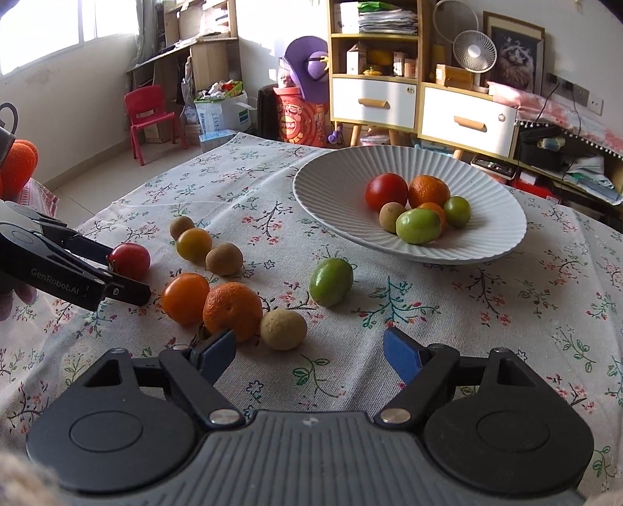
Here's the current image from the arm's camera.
what is distance of pixel (339, 65) to the camera
Round it.
=> Roughly 99 centimetres.
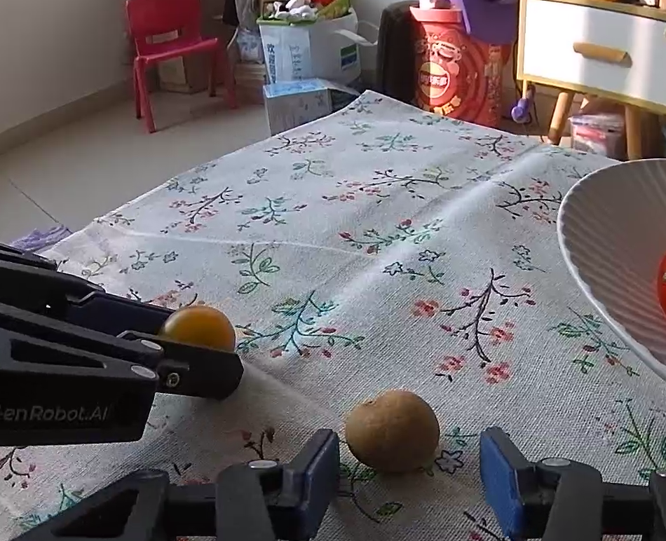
what is distance of pixel (510, 509) to the camera
Round it.
=> Roughly 9 centimetres.
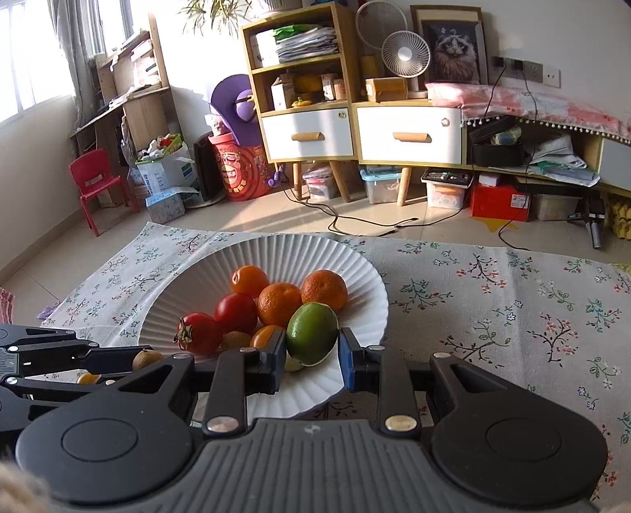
what is distance of pixel (232, 221) to the camera
Round it.
=> Roughly 123 centimetres.
